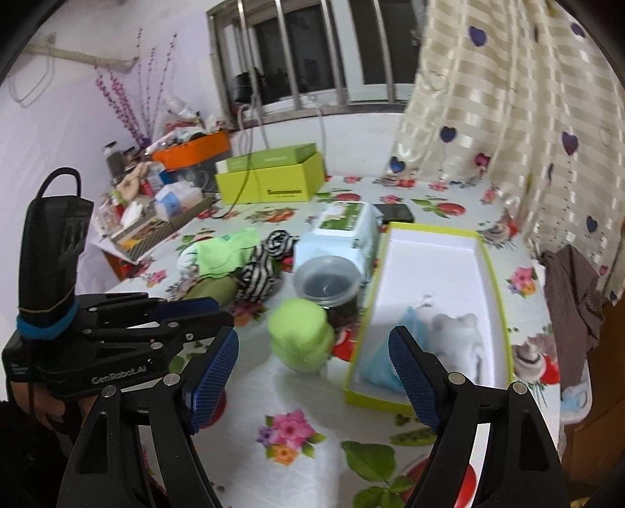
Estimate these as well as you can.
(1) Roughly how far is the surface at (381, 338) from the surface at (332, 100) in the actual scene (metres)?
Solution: 0.686 metres
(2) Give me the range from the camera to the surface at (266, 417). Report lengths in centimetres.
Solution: 19.0 centimetres
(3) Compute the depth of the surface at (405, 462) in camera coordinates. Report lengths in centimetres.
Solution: 13.7 centimetres
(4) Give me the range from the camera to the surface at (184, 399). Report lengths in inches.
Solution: 2.5 inches
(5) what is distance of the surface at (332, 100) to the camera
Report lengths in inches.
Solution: 23.9 inches
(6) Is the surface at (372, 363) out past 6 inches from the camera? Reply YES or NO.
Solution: YES
